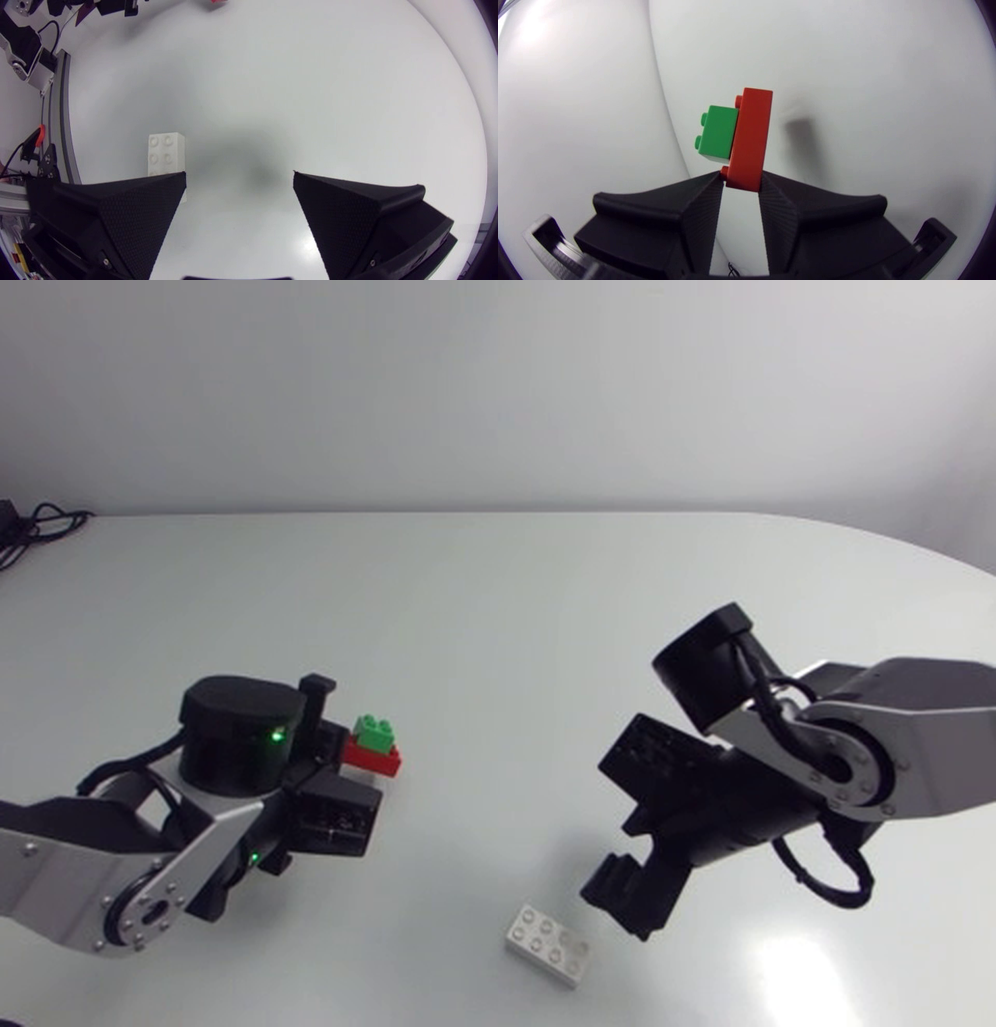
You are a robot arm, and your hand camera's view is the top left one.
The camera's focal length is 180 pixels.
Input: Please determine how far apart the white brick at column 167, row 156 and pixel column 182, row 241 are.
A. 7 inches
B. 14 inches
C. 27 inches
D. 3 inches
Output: D
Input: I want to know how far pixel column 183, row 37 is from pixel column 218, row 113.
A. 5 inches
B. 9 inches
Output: A
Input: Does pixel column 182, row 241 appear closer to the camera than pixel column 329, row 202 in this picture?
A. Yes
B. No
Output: B
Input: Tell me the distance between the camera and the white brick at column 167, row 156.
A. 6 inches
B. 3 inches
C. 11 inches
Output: A
